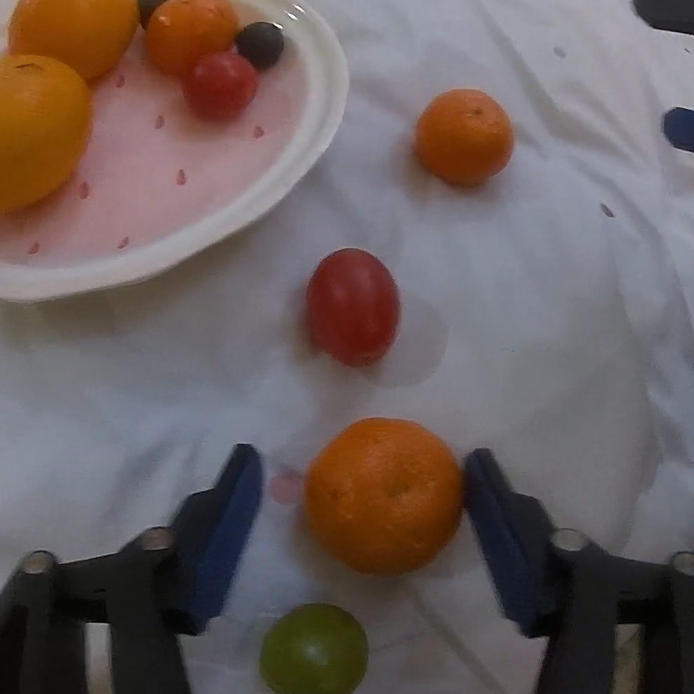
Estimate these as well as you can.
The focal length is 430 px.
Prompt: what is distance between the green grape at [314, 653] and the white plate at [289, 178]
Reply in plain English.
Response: About 0.141 m.

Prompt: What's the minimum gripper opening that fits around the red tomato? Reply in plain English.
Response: Roughly 0.030 m.

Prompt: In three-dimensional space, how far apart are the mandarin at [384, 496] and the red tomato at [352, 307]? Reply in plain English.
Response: It's about 0.057 m.

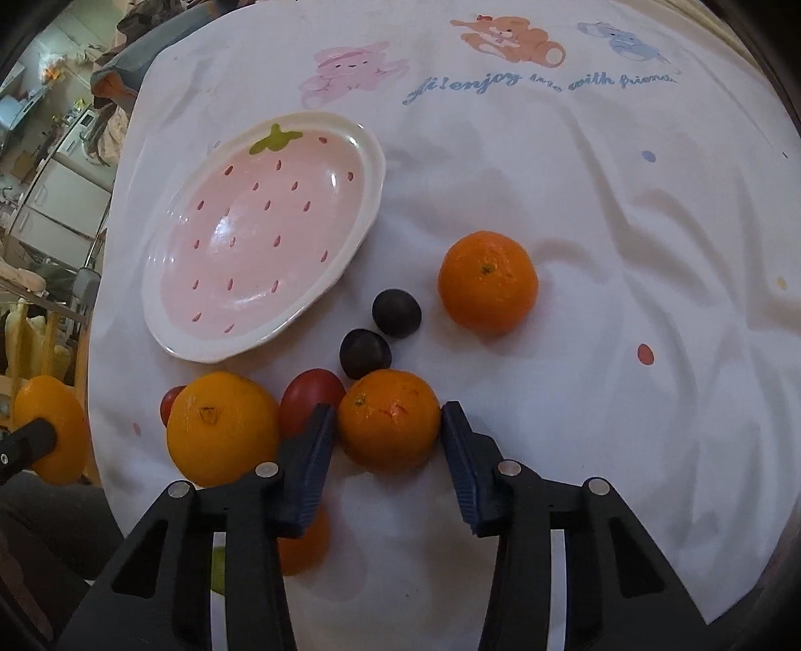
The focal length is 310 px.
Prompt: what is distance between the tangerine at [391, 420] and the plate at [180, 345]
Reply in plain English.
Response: About 0.137 m.

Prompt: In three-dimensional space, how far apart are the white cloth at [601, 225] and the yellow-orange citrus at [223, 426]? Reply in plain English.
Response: It's about 0.206 m.

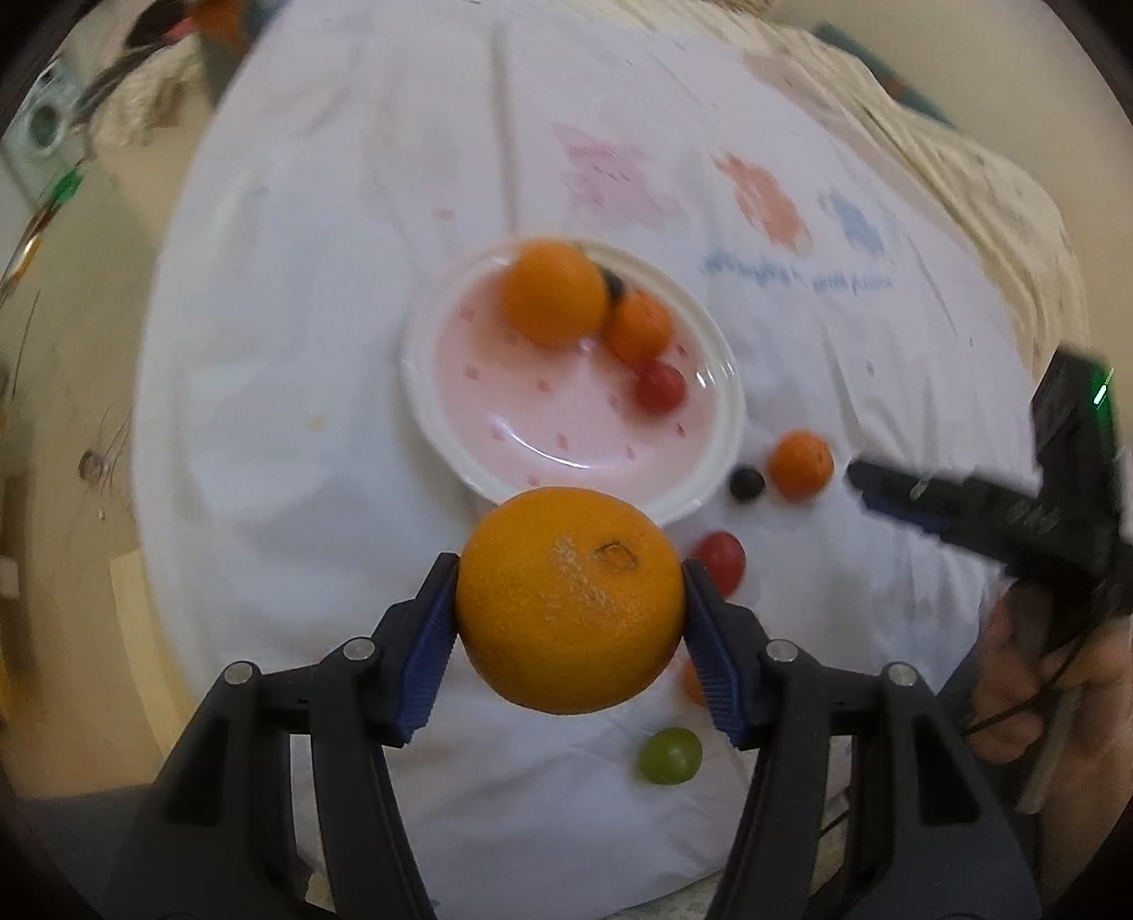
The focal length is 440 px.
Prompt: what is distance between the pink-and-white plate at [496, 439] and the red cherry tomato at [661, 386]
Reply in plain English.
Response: About 0.098 m.

